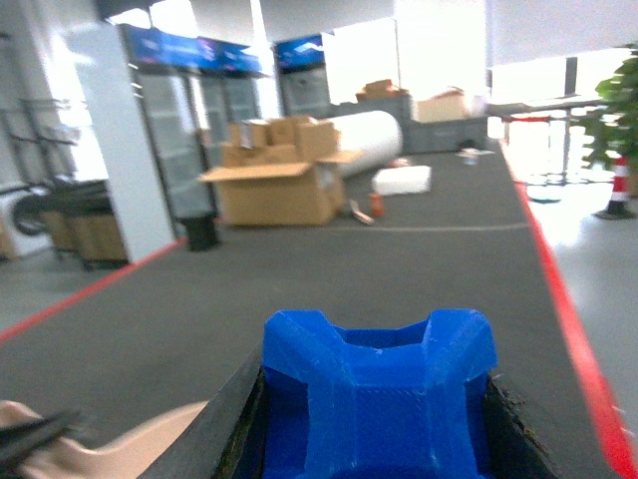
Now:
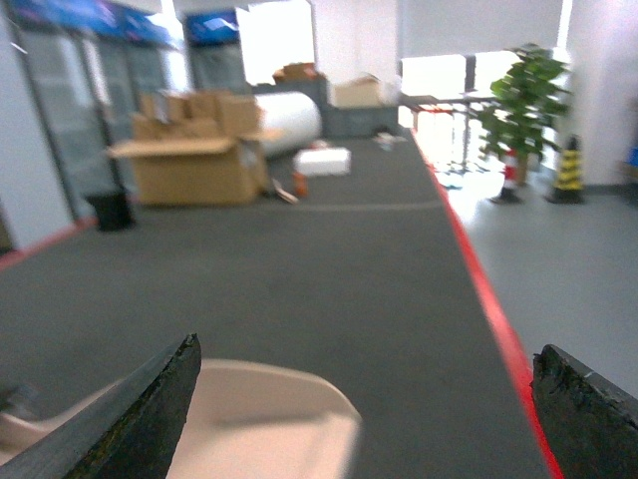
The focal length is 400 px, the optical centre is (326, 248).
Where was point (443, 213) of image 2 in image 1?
[528, 236]
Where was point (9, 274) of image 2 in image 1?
[115, 289]
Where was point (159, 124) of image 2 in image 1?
[243, 150]
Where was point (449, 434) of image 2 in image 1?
out of view
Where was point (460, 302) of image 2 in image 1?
[540, 340]
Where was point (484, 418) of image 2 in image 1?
out of view
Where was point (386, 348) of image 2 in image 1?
hidden
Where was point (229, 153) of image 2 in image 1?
[306, 175]
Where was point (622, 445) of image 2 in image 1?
on the gripper
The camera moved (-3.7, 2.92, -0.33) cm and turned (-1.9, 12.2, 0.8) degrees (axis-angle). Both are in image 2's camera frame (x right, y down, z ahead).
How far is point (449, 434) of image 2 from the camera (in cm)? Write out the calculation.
Match in image 1: out of view, so can't triangulate
Depth ≈ 50.8 cm
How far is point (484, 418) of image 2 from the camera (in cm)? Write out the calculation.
Match in image 1: out of view, so can't triangulate
Depth ≈ 52.9 cm
